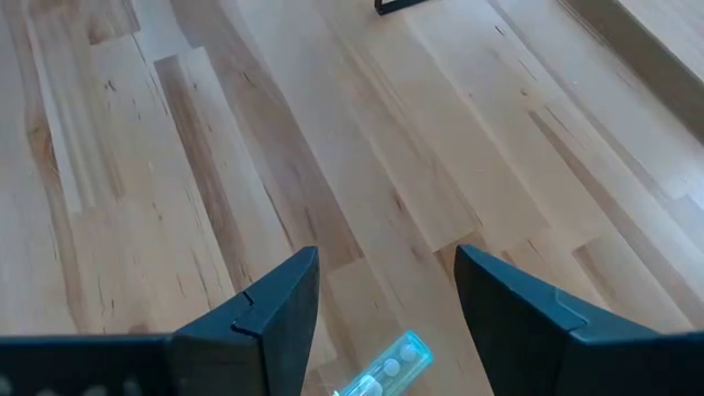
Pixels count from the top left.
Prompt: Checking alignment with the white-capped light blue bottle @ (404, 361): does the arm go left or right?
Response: I'm going with right.

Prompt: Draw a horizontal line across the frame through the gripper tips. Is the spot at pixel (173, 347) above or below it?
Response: The spot at pixel (173, 347) appears below the gripper tips in the frame.

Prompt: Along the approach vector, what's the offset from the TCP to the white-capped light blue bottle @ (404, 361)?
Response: 73 mm along the approach axis.

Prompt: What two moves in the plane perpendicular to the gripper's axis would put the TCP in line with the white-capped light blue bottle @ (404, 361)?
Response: Move 17 mm to the right and 114 mm down.

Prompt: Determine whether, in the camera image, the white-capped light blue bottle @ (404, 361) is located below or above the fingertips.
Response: In the camera image, the white-capped light blue bottle @ (404, 361) is below the fingertips.

